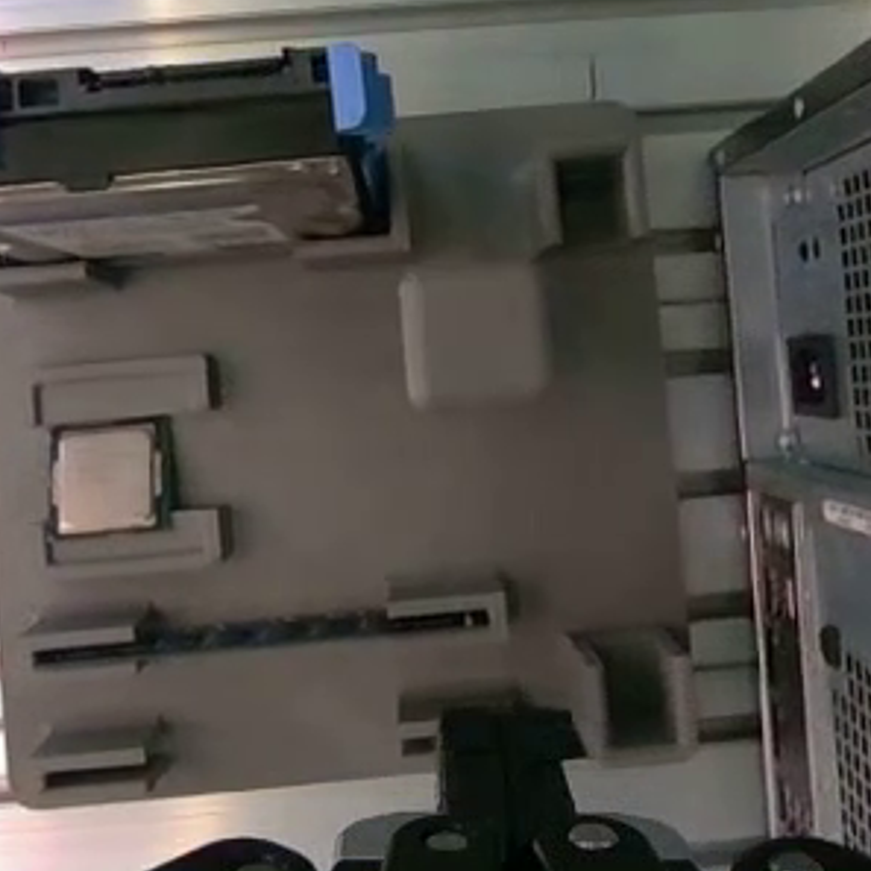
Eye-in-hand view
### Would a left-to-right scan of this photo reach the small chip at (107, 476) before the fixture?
yes

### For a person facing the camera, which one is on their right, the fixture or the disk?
the disk

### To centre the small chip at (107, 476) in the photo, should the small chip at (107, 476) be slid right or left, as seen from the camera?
right

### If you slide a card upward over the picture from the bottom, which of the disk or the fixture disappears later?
the disk

